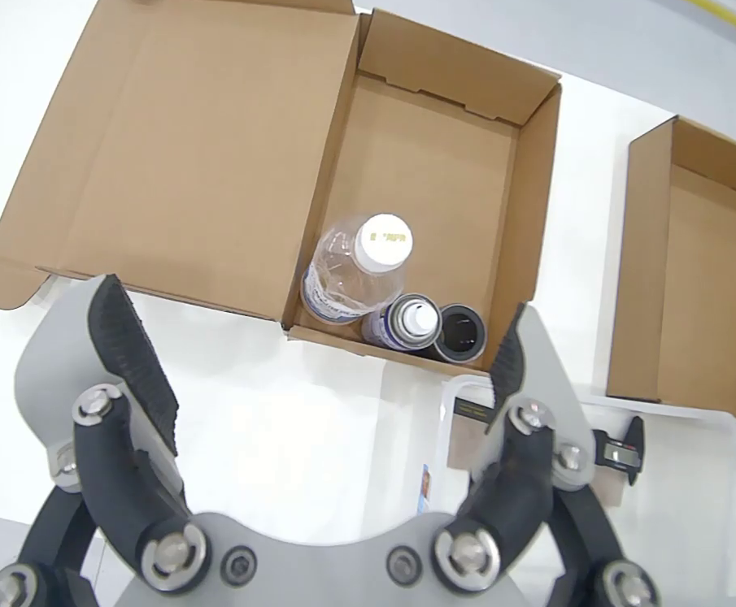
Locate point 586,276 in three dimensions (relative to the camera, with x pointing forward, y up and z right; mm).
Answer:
(463, 31, 252)

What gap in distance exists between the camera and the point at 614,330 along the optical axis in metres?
0.46

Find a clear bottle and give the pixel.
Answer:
[356,273]

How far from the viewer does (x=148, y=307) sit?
350mm

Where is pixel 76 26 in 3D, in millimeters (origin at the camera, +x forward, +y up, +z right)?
(358, 292, -305)

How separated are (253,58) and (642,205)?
0.45 m

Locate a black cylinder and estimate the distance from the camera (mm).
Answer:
(459,333), 343 mm

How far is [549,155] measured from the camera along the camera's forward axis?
0.40 m

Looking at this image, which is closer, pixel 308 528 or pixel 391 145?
pixel 308 528

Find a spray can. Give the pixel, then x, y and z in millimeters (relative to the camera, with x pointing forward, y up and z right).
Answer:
(407, 320), at (303, -13, 30)

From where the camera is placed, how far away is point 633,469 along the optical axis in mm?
426

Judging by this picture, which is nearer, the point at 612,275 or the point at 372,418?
the point at 372,418

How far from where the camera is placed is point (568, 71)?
1.54m

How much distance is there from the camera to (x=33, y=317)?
327mm

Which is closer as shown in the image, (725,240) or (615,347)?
(615,347)

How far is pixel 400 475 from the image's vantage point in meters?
0.39

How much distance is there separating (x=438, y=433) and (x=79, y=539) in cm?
25.9

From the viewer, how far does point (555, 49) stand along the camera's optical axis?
1.55 m

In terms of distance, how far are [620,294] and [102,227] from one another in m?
0.54

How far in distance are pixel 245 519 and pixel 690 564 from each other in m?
0.43
